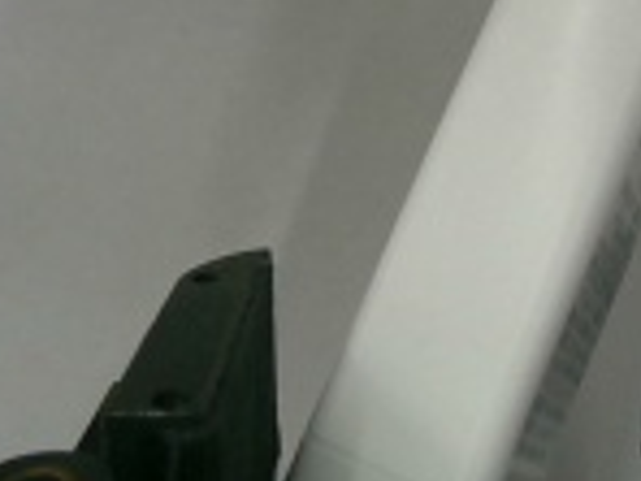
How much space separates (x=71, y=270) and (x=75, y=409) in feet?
0.079

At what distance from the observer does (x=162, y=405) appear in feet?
0.233

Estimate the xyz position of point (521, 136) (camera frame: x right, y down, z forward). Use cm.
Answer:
(1.9, -1.0, 8.6)

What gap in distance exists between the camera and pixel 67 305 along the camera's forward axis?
15.2cm

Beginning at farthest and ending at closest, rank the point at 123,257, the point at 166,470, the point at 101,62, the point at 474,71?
the point at 101,62, the point at 123,257, the point at 474,71, the point at 166,470

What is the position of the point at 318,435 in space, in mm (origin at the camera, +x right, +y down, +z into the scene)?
(0, 18, 87)

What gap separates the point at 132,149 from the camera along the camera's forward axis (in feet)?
0.546

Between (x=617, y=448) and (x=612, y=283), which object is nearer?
(x=612, y=283)

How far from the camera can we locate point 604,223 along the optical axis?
0.281 ft

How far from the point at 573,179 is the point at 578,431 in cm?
5.7

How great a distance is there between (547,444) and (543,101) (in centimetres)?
3.3

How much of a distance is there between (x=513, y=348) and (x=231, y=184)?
0.084 meters

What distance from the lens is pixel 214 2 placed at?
0.182 metres

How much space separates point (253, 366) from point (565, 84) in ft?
0.126

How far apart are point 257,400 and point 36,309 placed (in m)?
0.078

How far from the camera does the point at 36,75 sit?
0.178 m

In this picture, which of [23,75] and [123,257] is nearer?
[123,257]

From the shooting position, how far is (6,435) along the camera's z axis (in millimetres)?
142

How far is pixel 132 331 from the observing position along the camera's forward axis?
0.486ft

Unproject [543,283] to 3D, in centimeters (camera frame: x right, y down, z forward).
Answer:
(2.0, 0.4, 8.4)

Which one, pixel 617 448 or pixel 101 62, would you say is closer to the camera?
pixel 617 448

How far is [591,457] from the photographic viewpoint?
0.127m

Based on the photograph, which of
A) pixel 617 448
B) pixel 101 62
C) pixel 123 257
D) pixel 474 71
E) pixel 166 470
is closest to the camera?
pixel 166 470
